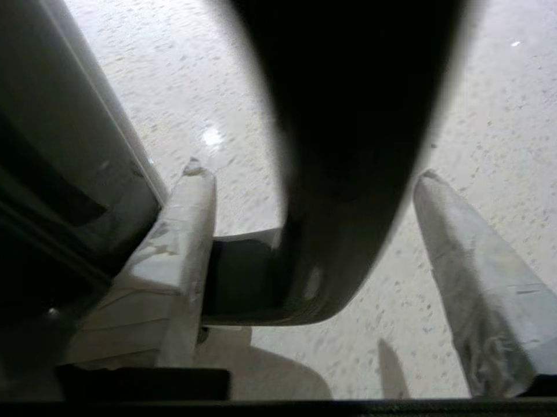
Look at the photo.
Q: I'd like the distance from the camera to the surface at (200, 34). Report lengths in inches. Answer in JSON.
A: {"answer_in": 11.3}
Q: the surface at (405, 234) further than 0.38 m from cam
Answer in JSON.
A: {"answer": false}
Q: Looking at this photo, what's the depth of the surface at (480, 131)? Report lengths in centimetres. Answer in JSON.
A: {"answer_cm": 24.5}
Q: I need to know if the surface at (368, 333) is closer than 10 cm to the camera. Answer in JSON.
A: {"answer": false}
